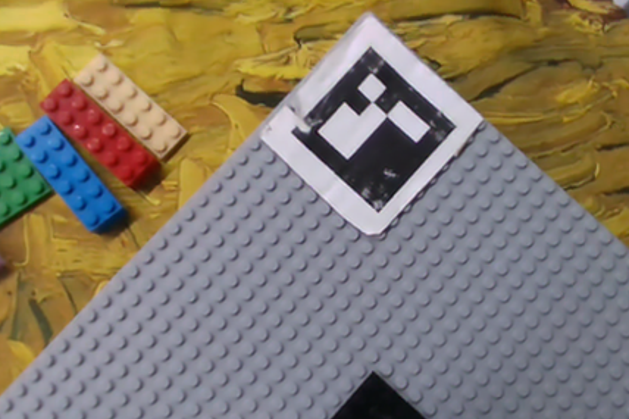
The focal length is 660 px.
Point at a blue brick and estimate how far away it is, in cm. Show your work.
Location: (47, 149)
Endpoints: (31, 128), (111, 226)
Span in pixels = sqrt((111 - 31)^2 + (226 - 128)^2) = 127 px
Actual span ≈ 5.0 cm
Depth = focal length * actual span / span in pixels = 660 * 5.0 / 127 = 26.0 cm
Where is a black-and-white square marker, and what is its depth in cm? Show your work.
Location: (368, 128)
Endpoints: (313, 187), (426, 66)
Span in pixels = sqrt((426 - 313)^2 + (187 - 66)^2) = 166 px
Actual span ≈ 7.1 cm
Depth = focal length * actual span / span in pixels = 660 * 7.1 / 166 = 28.2 cm
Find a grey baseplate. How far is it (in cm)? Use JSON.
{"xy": [495, 305], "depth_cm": 28.2}
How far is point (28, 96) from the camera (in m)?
0.28
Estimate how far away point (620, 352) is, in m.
0.28
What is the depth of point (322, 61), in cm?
28.4
